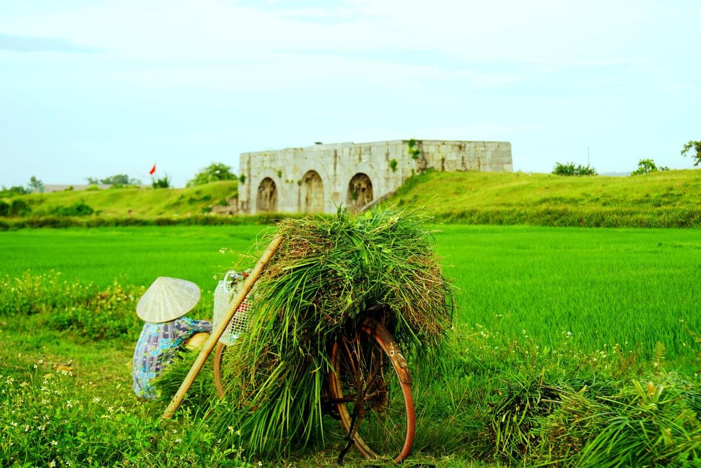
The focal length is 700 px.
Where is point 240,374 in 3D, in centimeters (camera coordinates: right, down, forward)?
(-60, 76, 382)

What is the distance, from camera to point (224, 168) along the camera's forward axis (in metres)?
50.0

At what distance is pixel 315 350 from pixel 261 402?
404mm

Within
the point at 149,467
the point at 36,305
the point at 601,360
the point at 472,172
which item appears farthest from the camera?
the point at 472,172

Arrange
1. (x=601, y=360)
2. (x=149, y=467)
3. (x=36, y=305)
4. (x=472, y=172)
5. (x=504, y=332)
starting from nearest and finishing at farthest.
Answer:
(x=149, y=467)
(x=601, y=360)
(x=504, y=332)
(x=36, y=305)
(x=472, y=172)

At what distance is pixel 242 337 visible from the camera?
12.8 ft

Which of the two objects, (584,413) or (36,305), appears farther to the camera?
(36,305)

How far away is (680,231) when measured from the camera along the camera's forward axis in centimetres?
1327

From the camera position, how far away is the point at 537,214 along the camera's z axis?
1764 cm

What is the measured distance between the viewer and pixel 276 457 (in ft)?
12.5

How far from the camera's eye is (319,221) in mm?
3777

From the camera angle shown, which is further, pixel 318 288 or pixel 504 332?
pixel 504 332

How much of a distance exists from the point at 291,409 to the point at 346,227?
104cm

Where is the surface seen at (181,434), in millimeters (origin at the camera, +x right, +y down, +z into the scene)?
(-882, 1051, 3660)

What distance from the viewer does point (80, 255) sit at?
15688 millimetres

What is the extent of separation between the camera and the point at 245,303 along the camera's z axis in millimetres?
4109

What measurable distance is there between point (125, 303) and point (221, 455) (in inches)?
203

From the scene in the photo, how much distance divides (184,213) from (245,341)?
33774 mm

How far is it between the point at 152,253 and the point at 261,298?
517 inches

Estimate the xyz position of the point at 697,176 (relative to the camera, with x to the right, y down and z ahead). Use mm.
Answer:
(8407, -1379, 16922)

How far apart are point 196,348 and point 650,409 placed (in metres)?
3.27

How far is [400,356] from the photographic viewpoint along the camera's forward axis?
11.3 ft

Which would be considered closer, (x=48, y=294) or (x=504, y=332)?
(x=504, y=332)
